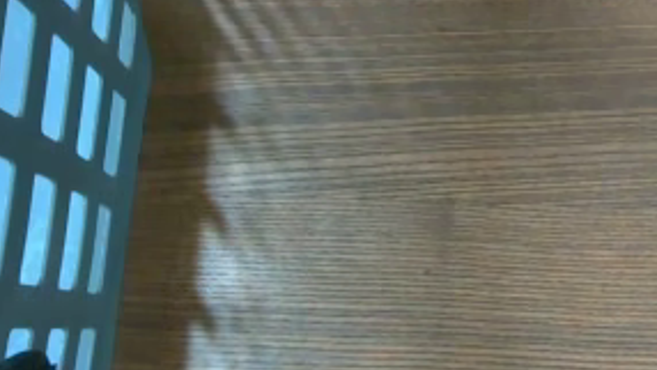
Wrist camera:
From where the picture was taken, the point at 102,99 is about 24.5 centimeters away.
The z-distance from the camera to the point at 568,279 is 26.4 centimeters.
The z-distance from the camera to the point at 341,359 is 27.4 centimeters.
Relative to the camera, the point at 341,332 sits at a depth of 27.6 centimeters.
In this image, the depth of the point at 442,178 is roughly 28.0 centimeters.
